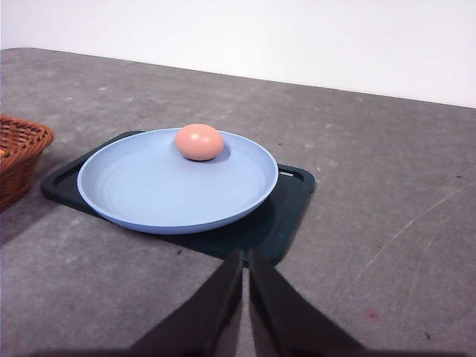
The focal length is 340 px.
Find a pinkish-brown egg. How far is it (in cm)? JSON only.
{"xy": [199, 142], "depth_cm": 38.4}
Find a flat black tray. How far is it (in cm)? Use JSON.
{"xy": [286, 201], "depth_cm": 35.2}
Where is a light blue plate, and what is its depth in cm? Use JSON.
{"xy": [149, 193], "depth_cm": 34.8}
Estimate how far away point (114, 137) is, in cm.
47.2
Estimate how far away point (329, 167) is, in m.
0.425
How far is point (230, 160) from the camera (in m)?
0.407
